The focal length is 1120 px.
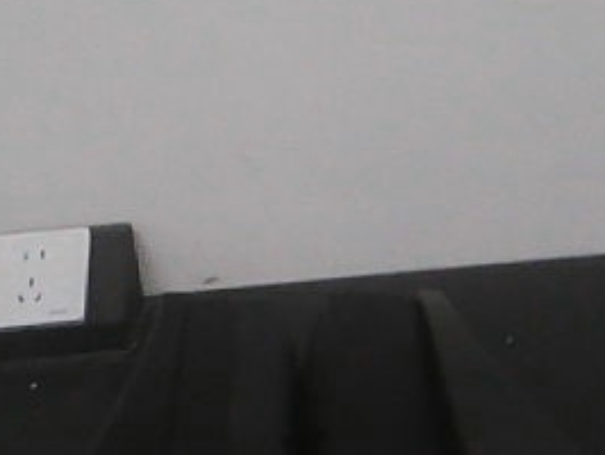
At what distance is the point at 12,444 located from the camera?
2.462ft

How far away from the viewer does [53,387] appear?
813 millimetres

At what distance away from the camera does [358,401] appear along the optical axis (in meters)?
0.103

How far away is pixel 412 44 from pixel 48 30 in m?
0.280

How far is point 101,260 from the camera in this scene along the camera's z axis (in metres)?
0.884

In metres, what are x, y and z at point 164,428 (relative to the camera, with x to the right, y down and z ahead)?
(-0.012, 0.017, 0.100)

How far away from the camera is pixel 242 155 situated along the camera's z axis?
0.890 m

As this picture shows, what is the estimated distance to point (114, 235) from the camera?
0.900 metres

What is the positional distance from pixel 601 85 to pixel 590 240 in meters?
0.130

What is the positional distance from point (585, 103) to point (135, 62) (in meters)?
0.353

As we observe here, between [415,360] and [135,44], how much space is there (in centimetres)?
77.4

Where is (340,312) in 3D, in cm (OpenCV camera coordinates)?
(0.4, 0.9, 11.8)

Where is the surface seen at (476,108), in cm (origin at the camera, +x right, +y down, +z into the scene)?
(13.7, -9.3, 87.8)

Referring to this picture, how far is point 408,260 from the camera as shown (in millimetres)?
926

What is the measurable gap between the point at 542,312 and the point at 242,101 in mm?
277

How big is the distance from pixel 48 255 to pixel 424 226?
0.977 feet

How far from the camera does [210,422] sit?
0.100 meters

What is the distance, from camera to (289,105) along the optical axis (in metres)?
0.875
